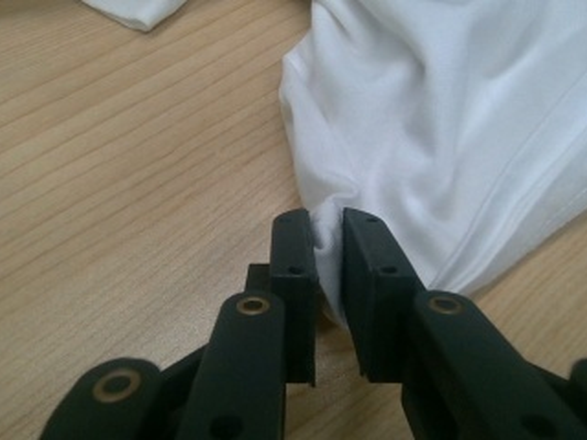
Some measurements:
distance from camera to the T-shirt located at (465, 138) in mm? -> 118 millimeters.
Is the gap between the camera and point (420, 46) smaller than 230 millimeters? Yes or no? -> Yes.
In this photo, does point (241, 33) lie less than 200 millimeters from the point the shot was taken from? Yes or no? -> Yes.
